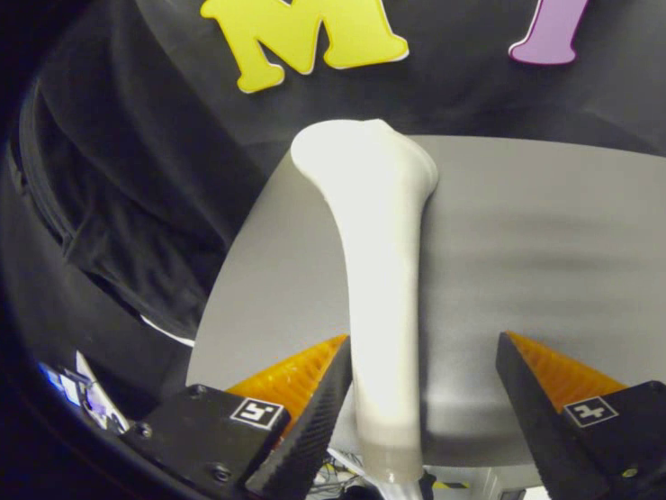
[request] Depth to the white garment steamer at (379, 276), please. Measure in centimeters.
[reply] 15.6 cm.
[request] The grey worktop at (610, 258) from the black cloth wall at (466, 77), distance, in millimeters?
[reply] 457 mm.
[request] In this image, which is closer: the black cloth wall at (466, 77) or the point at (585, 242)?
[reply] The point at (585, 242).
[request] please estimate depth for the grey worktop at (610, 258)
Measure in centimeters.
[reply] 14.2 cm.
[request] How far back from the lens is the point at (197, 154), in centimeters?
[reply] 21.3 cm.
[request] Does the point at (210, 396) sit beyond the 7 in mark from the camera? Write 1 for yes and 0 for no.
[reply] 0
